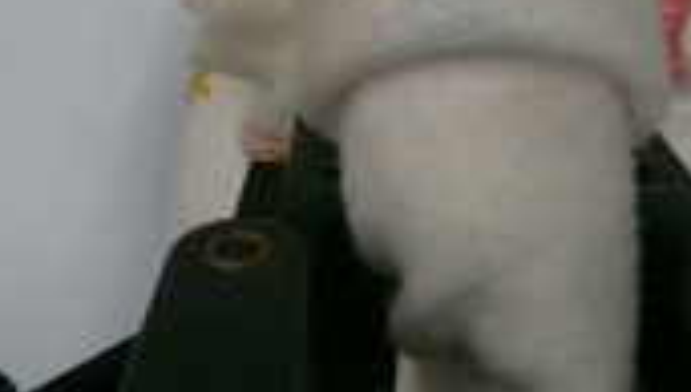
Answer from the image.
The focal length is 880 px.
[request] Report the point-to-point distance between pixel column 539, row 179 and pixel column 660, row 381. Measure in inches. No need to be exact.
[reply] approx. 1 inch
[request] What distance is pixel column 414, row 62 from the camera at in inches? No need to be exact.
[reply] approx. 3 inches
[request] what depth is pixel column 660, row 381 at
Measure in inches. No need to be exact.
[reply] approx. 3 inches
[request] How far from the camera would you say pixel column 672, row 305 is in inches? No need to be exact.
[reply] approx. 3 inches
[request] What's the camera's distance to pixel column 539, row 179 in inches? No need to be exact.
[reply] approx. 3 inches
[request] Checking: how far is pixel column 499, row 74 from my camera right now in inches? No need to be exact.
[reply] approx. 3 inches
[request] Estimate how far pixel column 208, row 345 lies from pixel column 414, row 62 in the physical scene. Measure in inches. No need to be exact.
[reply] approx. 1 inch
